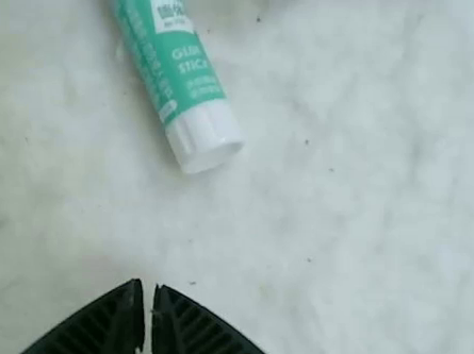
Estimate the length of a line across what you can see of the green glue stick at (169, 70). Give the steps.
Physical size ≈ 2.1 cm
Edges: (143, 82), (206, 55)
Apparent size = √((206 − 143)² + (82 − 55)²) = 69 px
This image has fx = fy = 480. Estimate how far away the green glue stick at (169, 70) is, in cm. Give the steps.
Distance = focal length × physical size / apparent size = 480 × 2.1 / 69 = 14.6 cm
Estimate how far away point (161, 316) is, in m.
0.126
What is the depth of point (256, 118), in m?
0.163
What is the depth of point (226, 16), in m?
0.161
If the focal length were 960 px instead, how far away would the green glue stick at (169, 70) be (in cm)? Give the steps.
Distance = focal length × physical size / apparent size = 960 × 2.1 / 69 = 29.2 cm
